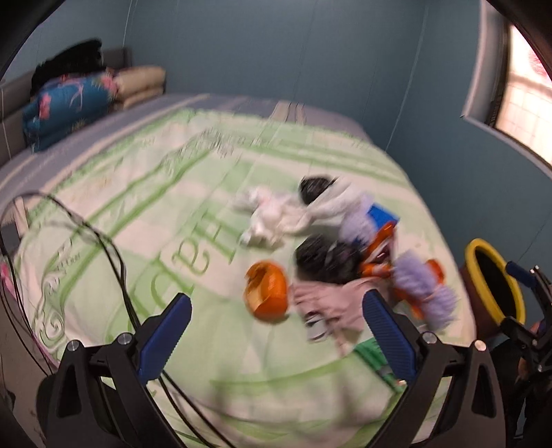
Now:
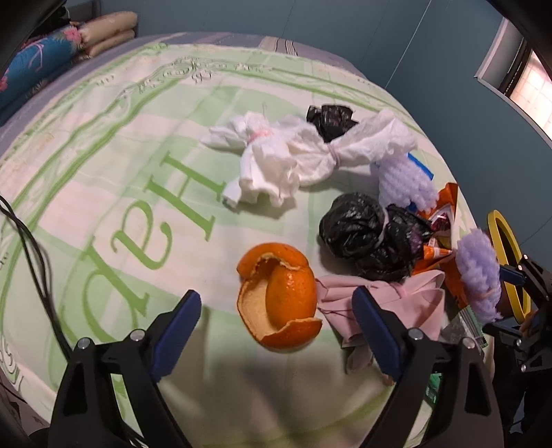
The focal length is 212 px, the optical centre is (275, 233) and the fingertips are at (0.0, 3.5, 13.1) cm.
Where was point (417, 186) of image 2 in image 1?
[362, 226]
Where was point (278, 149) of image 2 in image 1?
[273, 211]
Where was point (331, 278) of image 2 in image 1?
[300, 283]
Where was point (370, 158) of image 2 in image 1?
[330, 214]
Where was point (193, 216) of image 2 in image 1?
[223, 249]
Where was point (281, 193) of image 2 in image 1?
[273, 238]
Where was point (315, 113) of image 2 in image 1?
[303, 185]
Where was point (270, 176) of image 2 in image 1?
[267, 228]
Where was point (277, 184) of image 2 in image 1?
[272, 232]
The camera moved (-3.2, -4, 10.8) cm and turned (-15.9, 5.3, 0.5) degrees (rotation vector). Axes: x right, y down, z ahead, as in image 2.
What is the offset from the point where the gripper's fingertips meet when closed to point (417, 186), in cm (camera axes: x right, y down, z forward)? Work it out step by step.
Match in image 1: (362, 226)
Lens distortion: too large to triangulate
Depth by eye ~ 14.1 cm
Right of the camera ~ 11.5 cm
Down from the camera ~ -3.9 cm
Offset = (right, down, depth) - fingertips = (11.5, -3.9, 14.1) - (0.0, 3.5, 13.1) = (11.5, -7.4, 1.0) cm
Between the fingers? no
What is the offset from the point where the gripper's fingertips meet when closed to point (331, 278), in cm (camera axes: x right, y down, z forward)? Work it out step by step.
Match in image 1: (300, 283)
Lens distortion: small
With the camera's turn undone = (300, 283) rotated by (15.9, -5.3, -0.5) degrees = (280, 223)
Disparity in y = 223 - 278 = -55 px
Pixels from centre = 223 - 233 = -10 px
Depth = (focal length * move down - pixels from centre * move ahead) / disparity = (212 * (-4) - (-10) * 10.8) / (-55) = (-848 - (-108)) / (-55) = -740 / (-55) = 13.5 cm
Right of the camera = (x - centre x) * depth / focal length = (331 - 275) * 13.5 / 212 = 3.6 cm
Down from the camera = (y - centre y) * depth / focal length = (278 - 233) * 13.5 / 212 = 2.9 cm
Offset = (right, down, depth) - fingertips = (3.6, 2.9, 13.5) - (0.0, 3.5, 13.1) = (3.6, -0.6, 0.4) cm
Between the fingers? maybe
